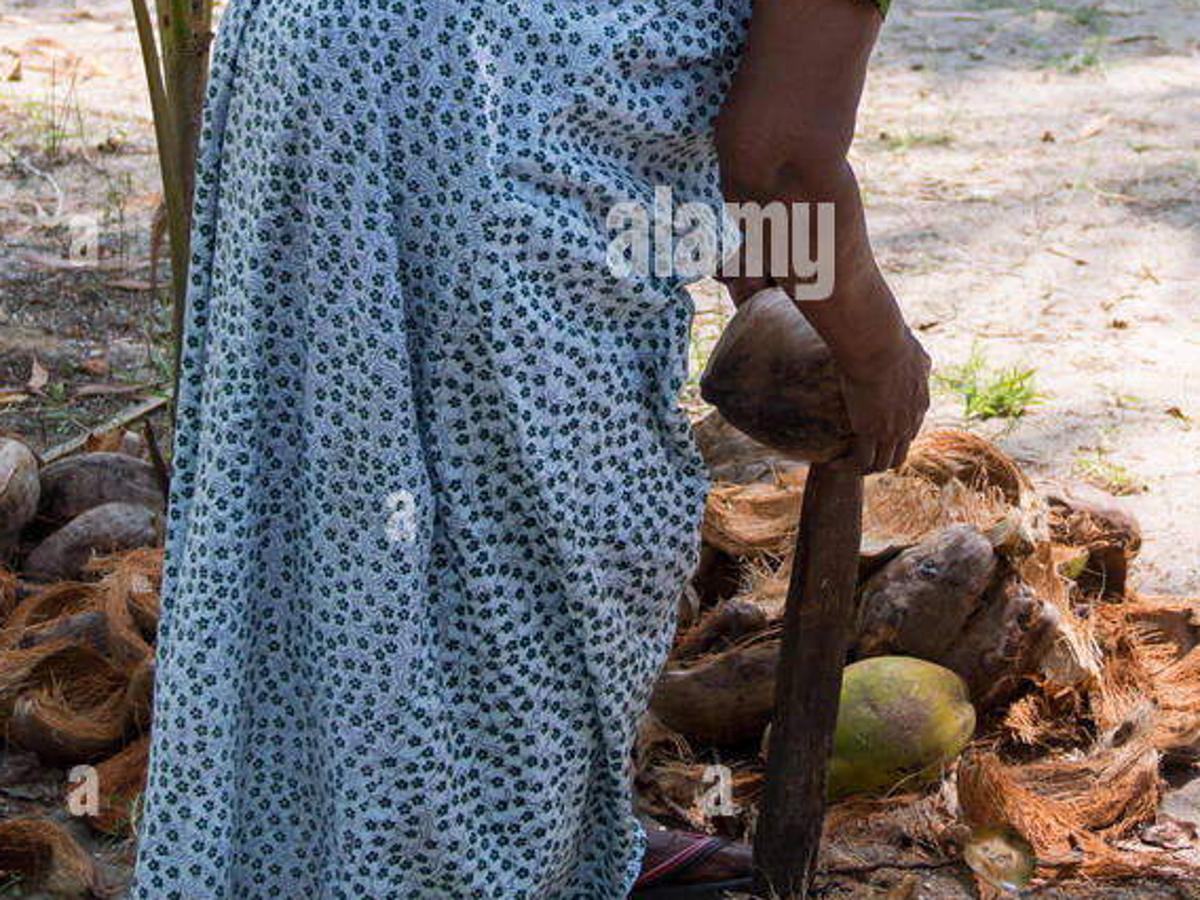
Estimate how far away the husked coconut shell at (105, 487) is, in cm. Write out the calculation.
Edges: (37, 508), (159, 485)
Real span ≈ 16.6 cm
Span in the image = √((159 − 37)² + (508 − 485)²) = 124 px
Focal length ≈ 2630 px
Distance = focal length × real span / span in the image = 2630 × 16.6 / 124 = 352.1 cm
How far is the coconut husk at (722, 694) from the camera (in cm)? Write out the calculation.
Edges: (652, 695), (774, 695)
Real span ≈ 14.0 cm
Span in the image = 774 − 652 = 122 px
Distance = focal length × real span / span in the image = 2630 × 14.0 / 122 = 301.8 cm
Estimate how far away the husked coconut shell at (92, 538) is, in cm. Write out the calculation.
Edges: (21, 575), (162, 513)
Real span ≈ 19.7 cm
Span in the image = √((162 − 21)² + (575 − 513)²) = 154 px
Distance = focal length × real span / span in the image = 2630 × 19.7 / 154 = 336.4 cm
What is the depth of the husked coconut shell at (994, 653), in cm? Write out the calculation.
Edges: (1054, 608), (974, 709)
Real span ≈ 14.5 cm
Span in the image = √((1054 − 974)² + (709 − 608)²) = 129 px
Distance = focal length × real span / span in the image = 2630 × 14.5 / 129 = 295.6 cm
